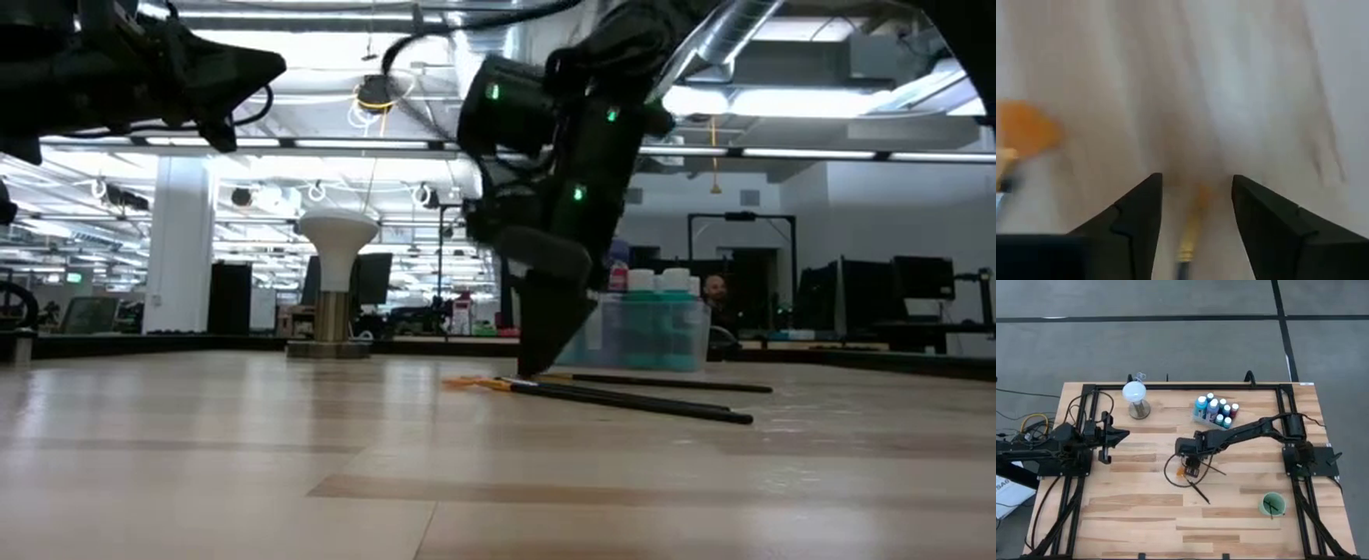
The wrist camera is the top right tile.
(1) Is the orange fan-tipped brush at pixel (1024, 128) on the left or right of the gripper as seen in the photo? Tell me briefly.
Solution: Relative to the gripper, the orange fan-tipped brush at pixel (1024, 128) is on the left.
